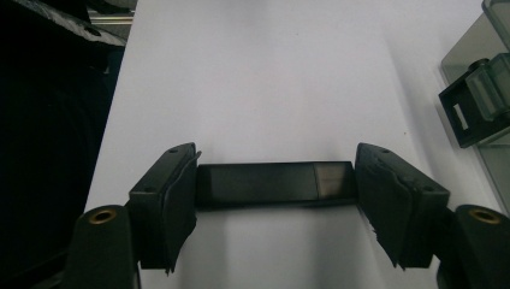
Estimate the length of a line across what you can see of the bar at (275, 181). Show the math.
True size ≈ 1.4 cm
Endpoints: (275, 163), (276, 205)
Apparent size = √((276 − 275)² + (205 − 163)²) = 42 px
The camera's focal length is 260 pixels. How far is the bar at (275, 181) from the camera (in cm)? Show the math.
Depth = focal length × true size ÷ apparent size = 260 × 1.4 ÷ 42 = 8.7 cm
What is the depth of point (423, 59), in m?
0.138
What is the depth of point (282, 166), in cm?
9.2
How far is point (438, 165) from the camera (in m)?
0.111
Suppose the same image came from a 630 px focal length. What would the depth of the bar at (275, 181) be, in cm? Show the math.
Depth = focal length × true size ÷ apparent size = 630 × 1.4 ÷ 42 = 21.0 cm
